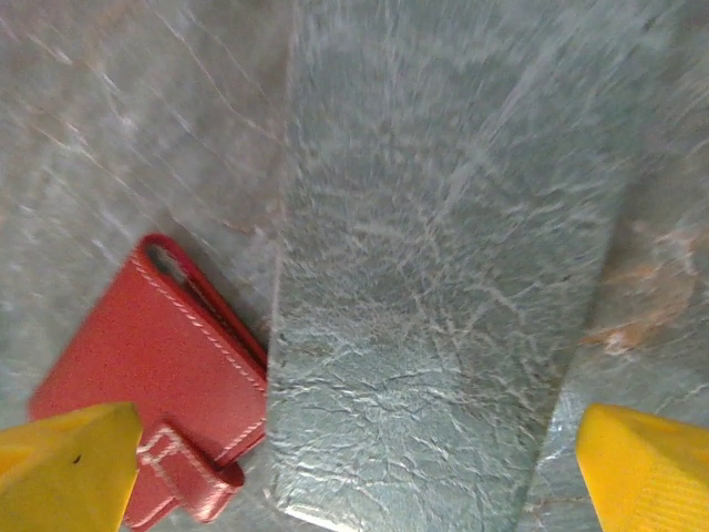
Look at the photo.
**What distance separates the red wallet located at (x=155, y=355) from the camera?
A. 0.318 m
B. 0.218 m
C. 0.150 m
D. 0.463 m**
C.

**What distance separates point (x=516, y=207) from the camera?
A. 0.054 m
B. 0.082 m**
B.

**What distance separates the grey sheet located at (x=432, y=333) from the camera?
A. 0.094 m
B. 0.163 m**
A.

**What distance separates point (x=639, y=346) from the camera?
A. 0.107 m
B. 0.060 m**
A.

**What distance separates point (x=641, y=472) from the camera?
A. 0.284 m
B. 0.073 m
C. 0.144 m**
B.

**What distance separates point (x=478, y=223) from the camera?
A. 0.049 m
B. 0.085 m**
B.

